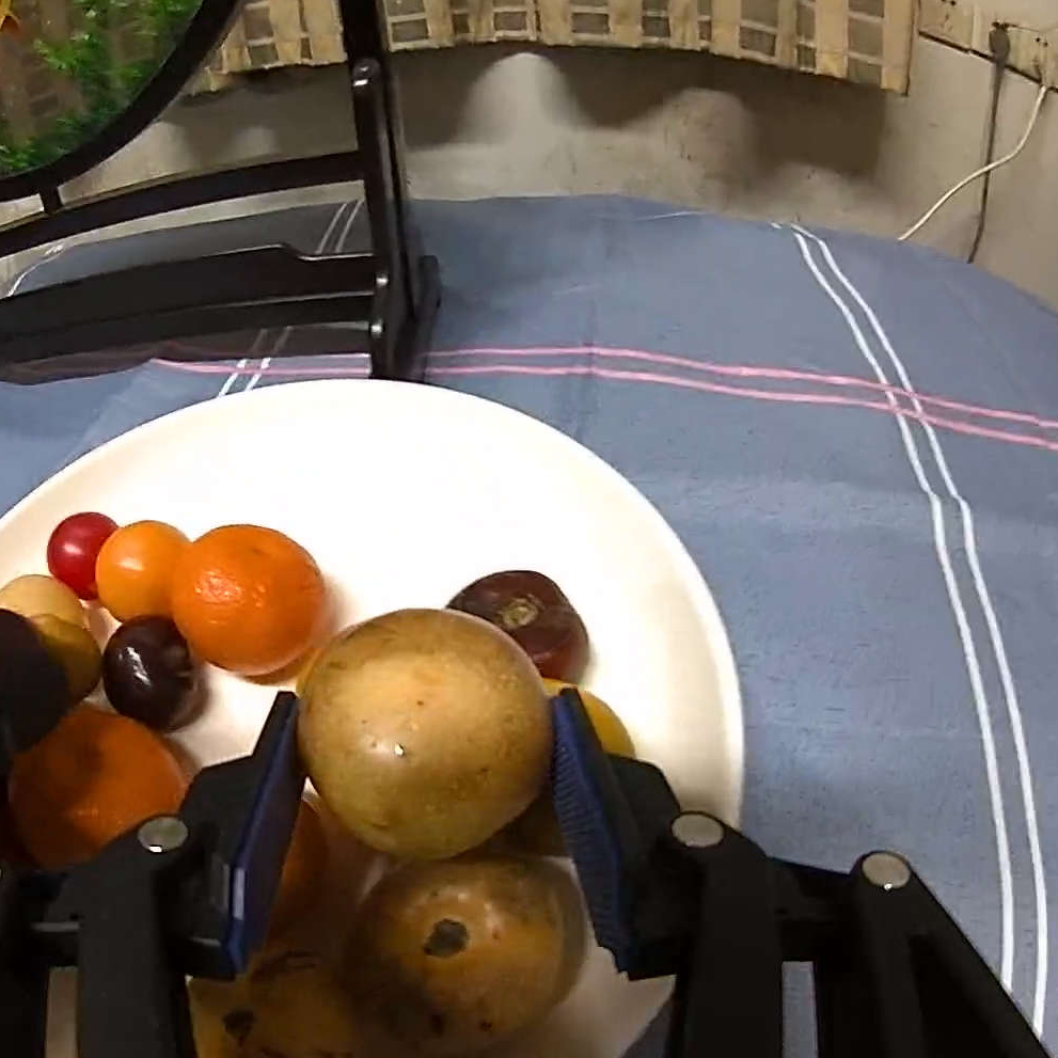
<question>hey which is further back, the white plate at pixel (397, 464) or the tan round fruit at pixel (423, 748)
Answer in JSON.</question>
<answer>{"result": "white plate"}</answer>
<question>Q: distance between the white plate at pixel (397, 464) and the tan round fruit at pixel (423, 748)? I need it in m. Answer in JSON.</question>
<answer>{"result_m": 0.138}</answer>
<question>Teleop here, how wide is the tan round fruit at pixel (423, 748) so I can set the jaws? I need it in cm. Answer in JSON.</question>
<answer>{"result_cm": 4.3}</answer>
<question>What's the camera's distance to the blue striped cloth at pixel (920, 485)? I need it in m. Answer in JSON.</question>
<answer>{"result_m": 0.195}</answer>
